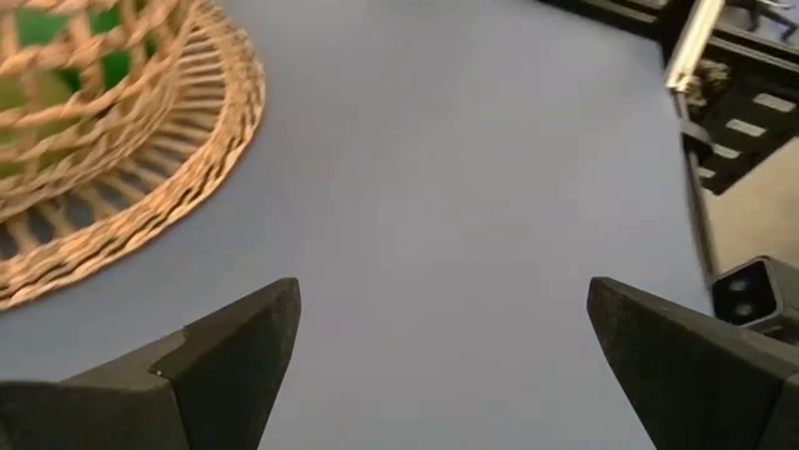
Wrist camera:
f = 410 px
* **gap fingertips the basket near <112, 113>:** 19.3 cm
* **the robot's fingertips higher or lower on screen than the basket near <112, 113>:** lower
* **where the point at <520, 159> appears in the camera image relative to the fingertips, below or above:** above
